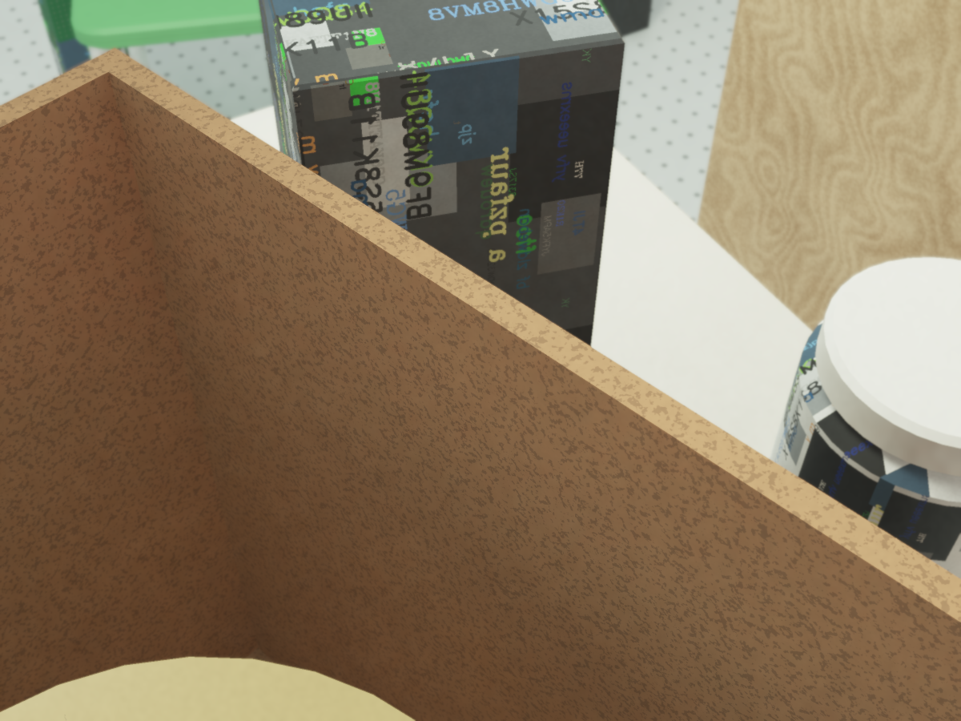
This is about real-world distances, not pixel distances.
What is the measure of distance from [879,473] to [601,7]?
14.9 cm

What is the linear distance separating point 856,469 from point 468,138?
148 mm

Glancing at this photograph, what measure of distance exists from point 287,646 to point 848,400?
178mm

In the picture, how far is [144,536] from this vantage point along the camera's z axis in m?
0.308

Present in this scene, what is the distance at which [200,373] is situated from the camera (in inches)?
11.05

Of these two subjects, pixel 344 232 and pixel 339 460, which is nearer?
pixel 344 232

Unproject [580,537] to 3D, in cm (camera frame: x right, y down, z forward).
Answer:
(1.7, 3.0, 20.1)

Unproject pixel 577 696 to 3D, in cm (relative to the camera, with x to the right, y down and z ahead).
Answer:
(1.9, 6.7, 23.7)

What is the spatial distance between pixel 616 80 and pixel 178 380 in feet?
0.405

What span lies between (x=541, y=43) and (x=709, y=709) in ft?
0.452

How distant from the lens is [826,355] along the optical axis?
1.092 ft

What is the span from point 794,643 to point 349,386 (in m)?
0.096

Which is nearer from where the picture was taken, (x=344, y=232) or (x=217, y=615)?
(x=344, y=232)

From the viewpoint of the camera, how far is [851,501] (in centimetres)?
33.8

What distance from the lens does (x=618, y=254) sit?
0.516m

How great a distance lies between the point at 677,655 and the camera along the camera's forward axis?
20.1 cm

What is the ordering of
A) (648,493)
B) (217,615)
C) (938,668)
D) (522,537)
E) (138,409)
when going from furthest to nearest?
(217,615) > (138,409) > (522,537) > (648,493) > (938,668)

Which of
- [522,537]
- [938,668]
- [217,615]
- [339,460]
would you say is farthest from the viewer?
[217,615]

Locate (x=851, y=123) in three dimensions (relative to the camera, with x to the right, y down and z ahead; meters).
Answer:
(0.213, -0.136, 0.688)

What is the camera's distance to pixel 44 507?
273 millimetres

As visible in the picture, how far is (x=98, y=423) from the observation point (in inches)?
10.72

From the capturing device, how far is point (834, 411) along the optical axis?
33.5cm
